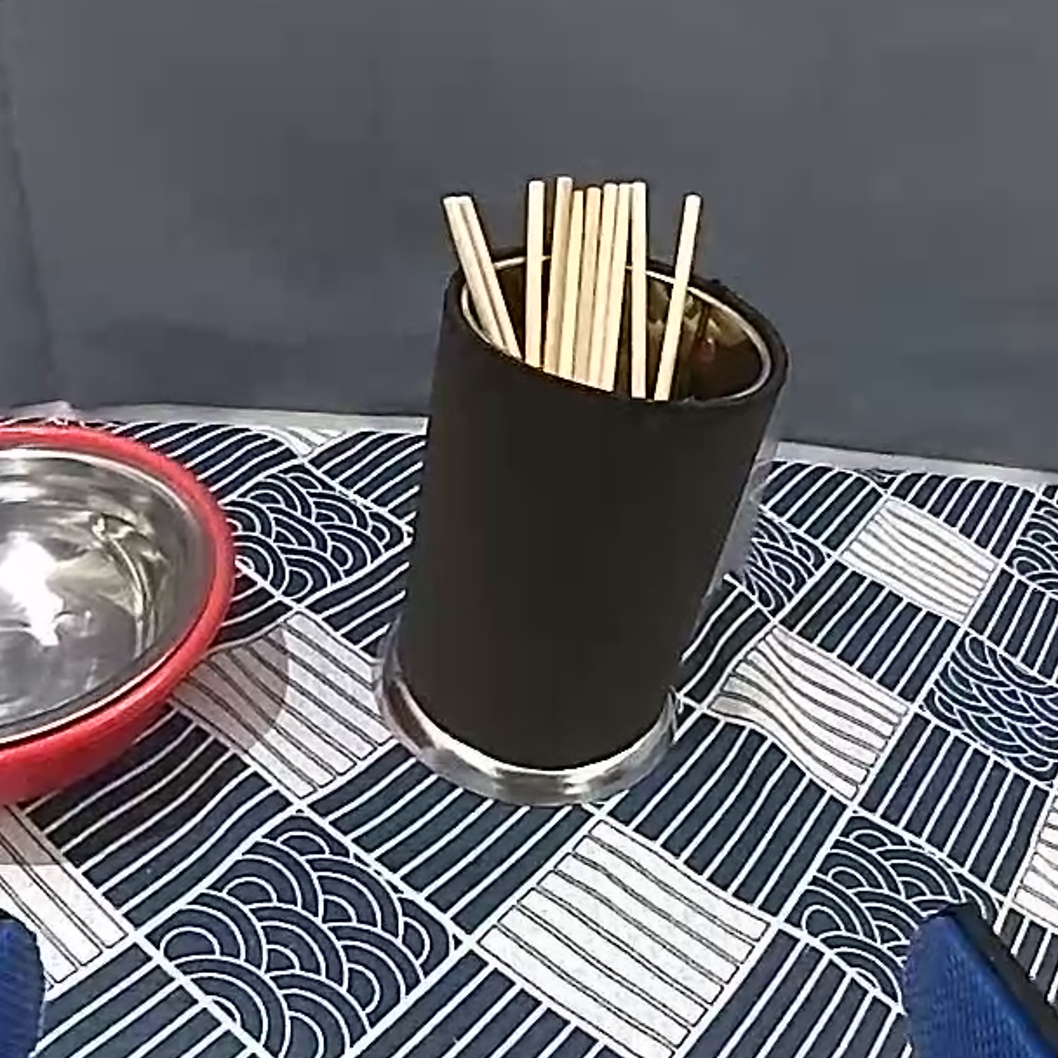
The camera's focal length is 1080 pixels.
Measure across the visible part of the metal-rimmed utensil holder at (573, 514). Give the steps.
Physical size ≈ 9.8 cm
Opposite edges: (418, 508), (718, 560)
Size in pixels = √((718 - 418)² + (560 - 508)²) = 304 px
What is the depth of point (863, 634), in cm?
47.6
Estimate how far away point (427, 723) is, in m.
0.391
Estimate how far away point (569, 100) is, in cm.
43.3
